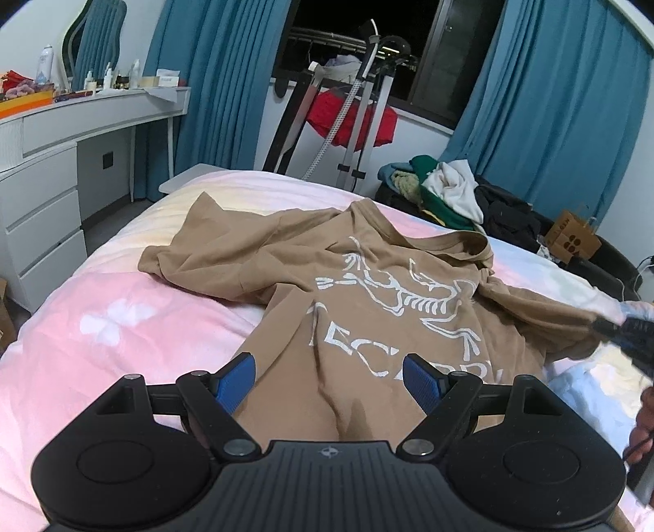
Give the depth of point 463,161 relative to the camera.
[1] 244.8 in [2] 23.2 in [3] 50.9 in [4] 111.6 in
[3]
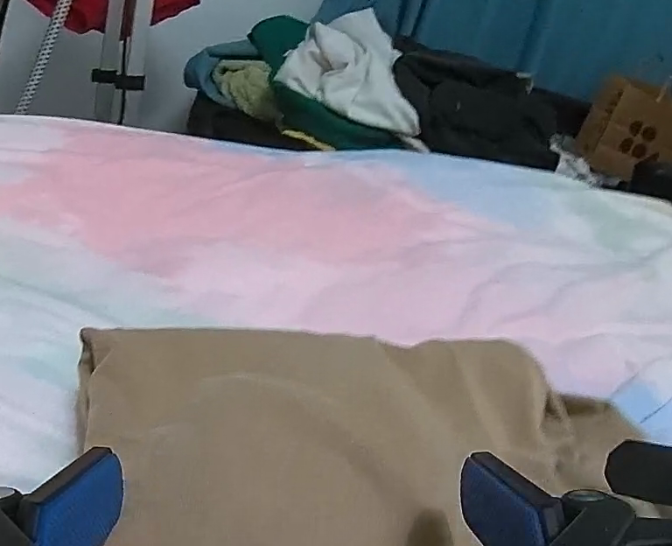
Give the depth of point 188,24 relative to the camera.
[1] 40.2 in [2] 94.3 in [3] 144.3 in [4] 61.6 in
[4]
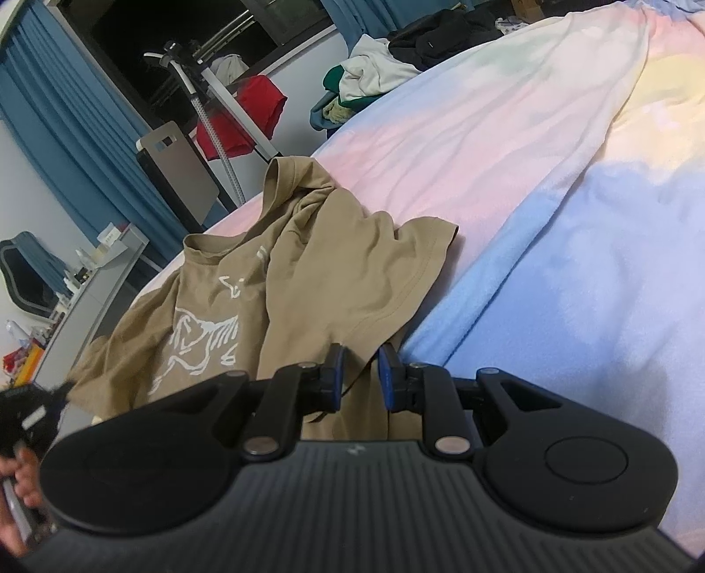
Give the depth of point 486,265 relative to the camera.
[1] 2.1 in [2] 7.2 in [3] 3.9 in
[2]
